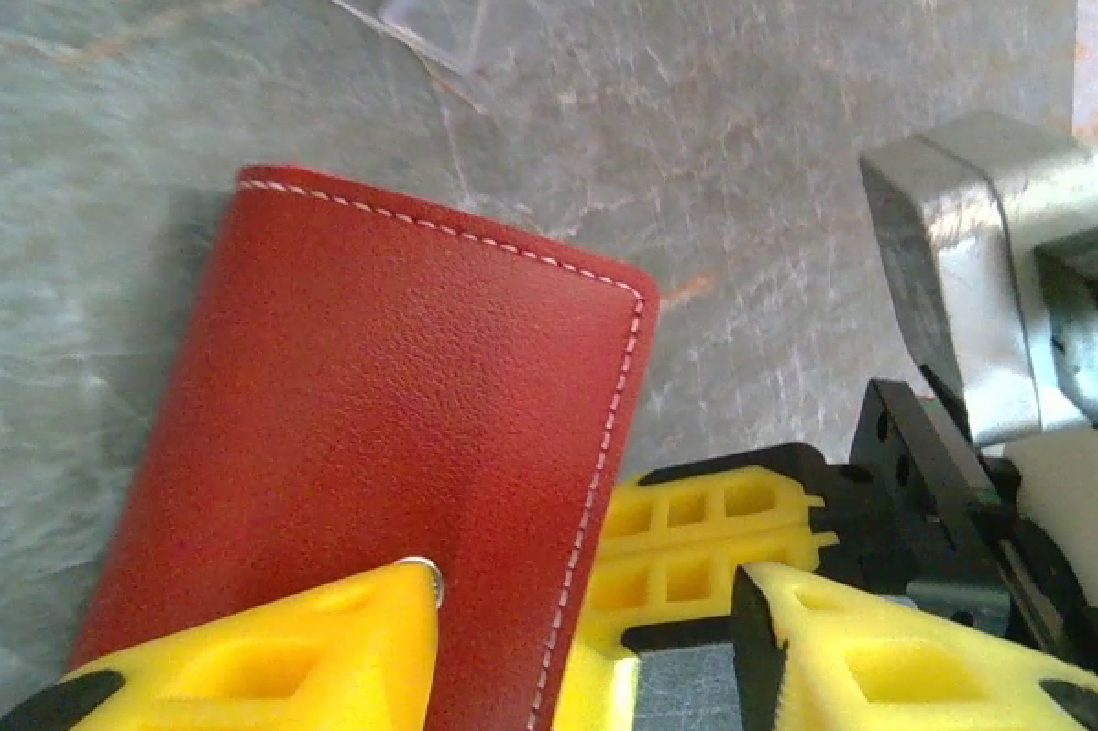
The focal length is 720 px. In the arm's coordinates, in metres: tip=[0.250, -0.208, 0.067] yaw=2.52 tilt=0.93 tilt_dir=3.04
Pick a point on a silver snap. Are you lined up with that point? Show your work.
Silver snap: at (439, 583)
Spot straight below the gripper: (537, 584)
Gap right in the image ~ -0.011 m
Gap up in the image ~ 0.002 m
Image right, in the arm's axes = (cos(yaw), sin(yaw)) = (cos(2.52), sin(2.52)) = (-0.813, 0.582)
Image up, in the arm's axes = (-sin(yaw), cos(yaw)) = (-0.582, -0.813)
Move = gap right * image right + gap up * image up = -0.011 * (-0.813, 0.582) + 0.002 * (-0.582, -0.813) = (0.008, -0.008) m
Goal = tip + move = (0.250, -0.208) + (0.008, -0.008) = (0.258, -0.216) m
Distance to move = sqrt(0.008**2 + (-0.008)**2) = 0.011 m
Lined up (within 0.02 m)? 0.011 < 0.02, so yes
